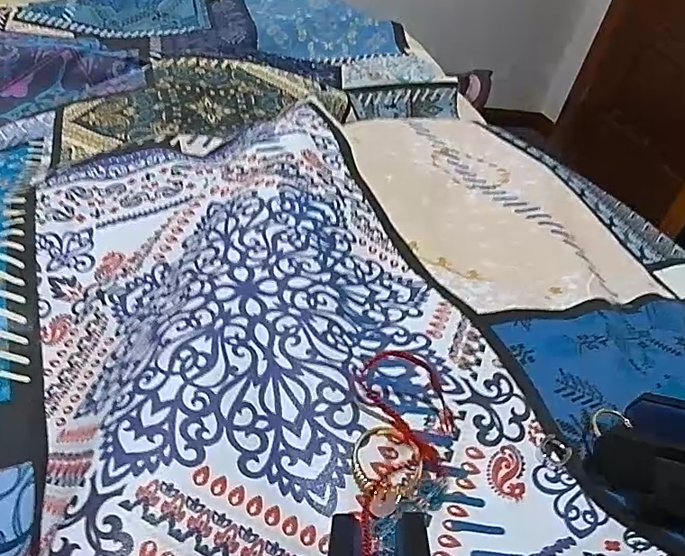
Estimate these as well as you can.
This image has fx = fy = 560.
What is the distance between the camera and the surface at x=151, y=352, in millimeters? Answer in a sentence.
That's 158 millimetres.
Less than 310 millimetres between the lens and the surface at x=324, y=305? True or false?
true
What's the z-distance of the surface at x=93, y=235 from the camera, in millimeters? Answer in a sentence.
Its depth is about 247 millimetres.
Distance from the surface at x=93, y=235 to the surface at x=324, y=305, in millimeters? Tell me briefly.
Straight line: 135 millimetres.
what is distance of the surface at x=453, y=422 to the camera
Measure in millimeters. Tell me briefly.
About 158 millimetres.
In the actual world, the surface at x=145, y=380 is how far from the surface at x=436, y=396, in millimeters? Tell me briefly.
Best guess: 86 millimetres.
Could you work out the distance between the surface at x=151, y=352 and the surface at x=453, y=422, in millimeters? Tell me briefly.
About 93 millimetres apart.
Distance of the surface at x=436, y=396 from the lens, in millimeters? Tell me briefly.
Around 163 millimetres.
